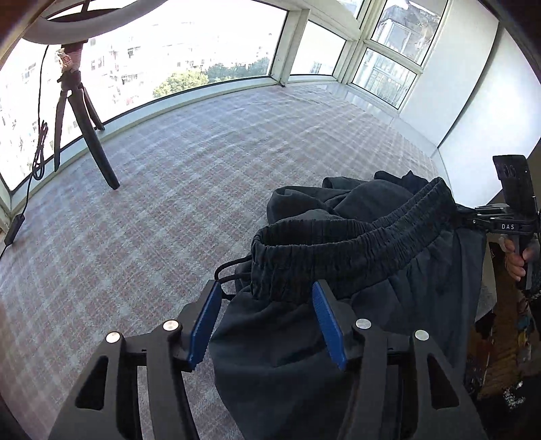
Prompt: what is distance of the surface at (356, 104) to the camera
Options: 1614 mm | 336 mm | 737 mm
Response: 737 mm

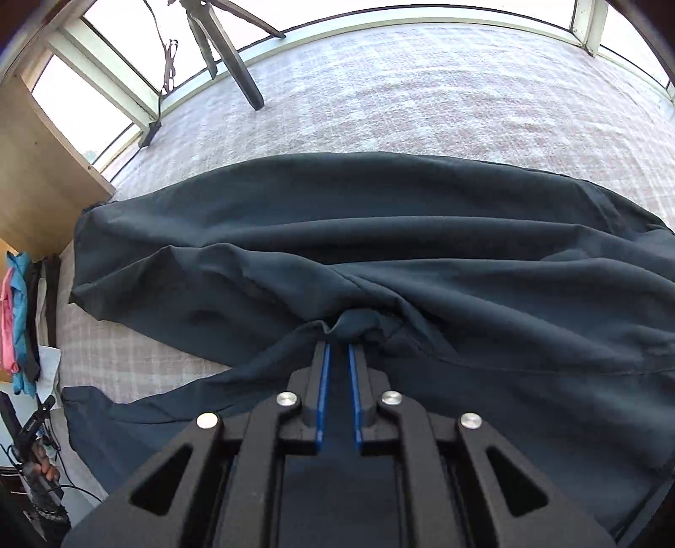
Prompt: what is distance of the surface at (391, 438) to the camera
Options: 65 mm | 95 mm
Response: 65 mm

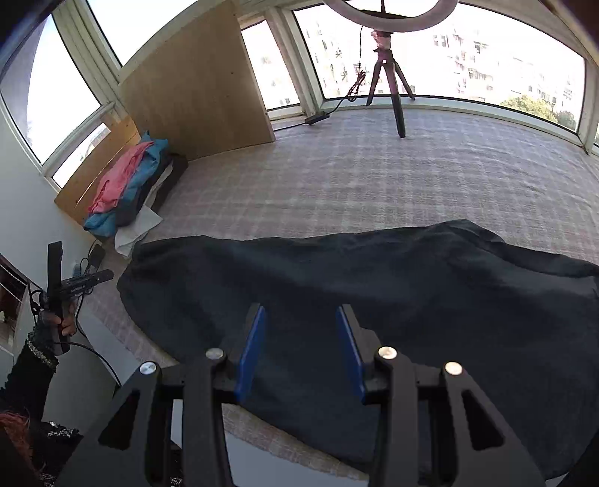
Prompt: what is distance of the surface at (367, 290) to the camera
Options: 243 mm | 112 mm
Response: 243 mm

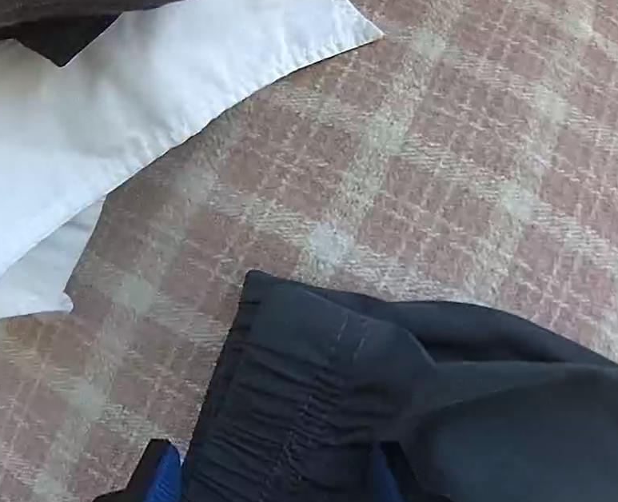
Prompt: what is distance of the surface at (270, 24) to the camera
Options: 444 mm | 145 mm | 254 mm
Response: 145 mm

